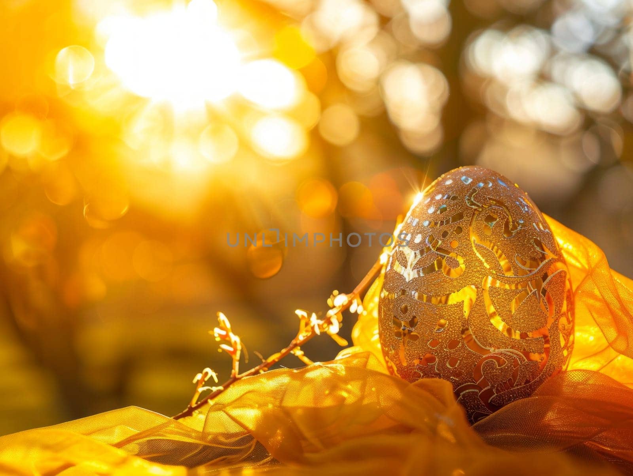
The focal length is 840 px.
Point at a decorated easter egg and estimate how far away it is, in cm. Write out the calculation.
Position in the image: (475, 292)
Edges: (464, 167), (489, 413)
Apparent size = sqrt((489 - 464)^2 + (413 - 167)^2) = 247 px
True size ≈ 6.8 cm
Distance from the camera = focal length * true size / apparent size = 840 * 6.8 / 247 = 23.1 cm
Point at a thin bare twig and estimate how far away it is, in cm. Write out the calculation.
Position in the image: (292, 348)
Edges: (172, 416), (381, 267)
Apparent size = sqrt((381 - 172)^2 + (416 - 267)^2) = 257 px
True size ≈ 7.5 cm
Distance from the camera = focal length * true size / apparent size = 840 * 7.5 / 257 = 24.5 cm
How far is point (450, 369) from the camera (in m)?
0.23
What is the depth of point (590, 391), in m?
0.21
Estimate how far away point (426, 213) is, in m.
0.24
